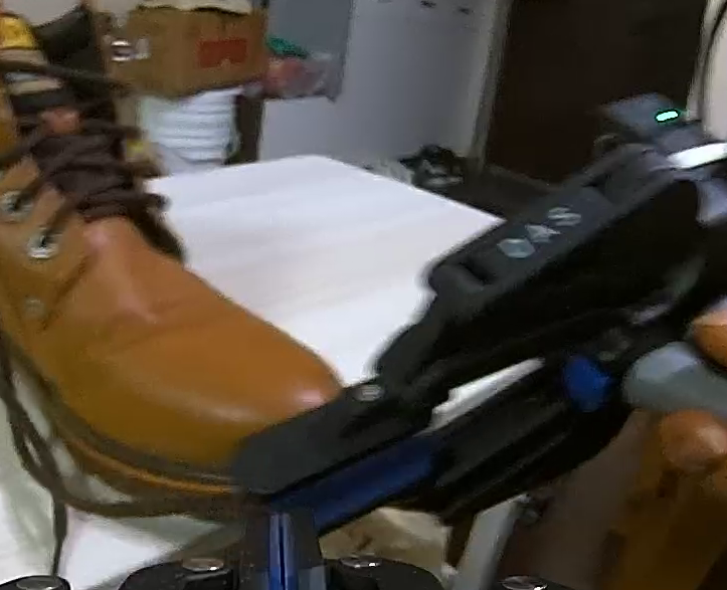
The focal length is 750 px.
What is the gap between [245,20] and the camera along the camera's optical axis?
219.6cm

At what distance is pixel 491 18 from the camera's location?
3.442 meters

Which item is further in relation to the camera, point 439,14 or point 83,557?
point 439,14

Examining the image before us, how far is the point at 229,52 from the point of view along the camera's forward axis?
217.6 centimetres

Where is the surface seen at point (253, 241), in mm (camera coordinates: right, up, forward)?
(-80, 39, 552)

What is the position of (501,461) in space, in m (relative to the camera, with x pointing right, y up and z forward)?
(0.038, -0.045, 0.201)

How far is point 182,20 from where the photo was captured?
78.82 inches

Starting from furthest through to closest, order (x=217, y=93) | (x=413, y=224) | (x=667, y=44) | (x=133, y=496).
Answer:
(x=667, y=44)
(x=217, y=93)
(x=413, y=224)
(x=133, y=496)

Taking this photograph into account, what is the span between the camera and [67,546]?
9.56 inches

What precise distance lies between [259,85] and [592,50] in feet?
5.683

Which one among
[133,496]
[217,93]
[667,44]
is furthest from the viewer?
[667,44]

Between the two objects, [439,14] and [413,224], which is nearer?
[413,224]

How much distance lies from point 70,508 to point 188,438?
6.0cm

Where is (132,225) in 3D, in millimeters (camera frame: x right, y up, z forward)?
(-93, 29, 295)

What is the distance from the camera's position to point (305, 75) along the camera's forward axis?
2498mm

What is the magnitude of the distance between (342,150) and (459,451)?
105.99 inches

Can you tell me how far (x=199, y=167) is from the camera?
2253 millimetres

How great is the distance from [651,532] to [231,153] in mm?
1962

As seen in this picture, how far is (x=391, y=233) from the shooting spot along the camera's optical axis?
2.027 ft

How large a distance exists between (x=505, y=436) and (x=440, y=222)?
1.581 ft

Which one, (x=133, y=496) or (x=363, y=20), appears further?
(x=363, y=20)

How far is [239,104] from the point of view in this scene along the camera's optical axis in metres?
2.335

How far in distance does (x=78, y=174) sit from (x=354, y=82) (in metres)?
2.569
